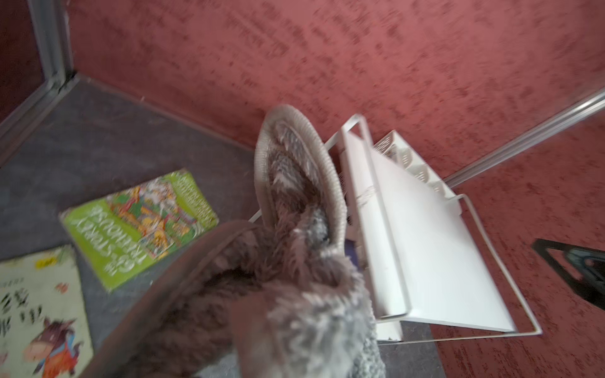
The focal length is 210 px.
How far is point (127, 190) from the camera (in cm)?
36.8
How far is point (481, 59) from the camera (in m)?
0.506
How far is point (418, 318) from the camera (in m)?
0.174
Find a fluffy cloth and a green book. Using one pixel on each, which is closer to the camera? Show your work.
Fluffy cloth: at (320, 328), depth: about 5.4 cm
Green book: at (127, 229), depth: about 35.1 cm
Compare the depths: 5.4 < 35.1
Closer to the camera: fluffy cloth
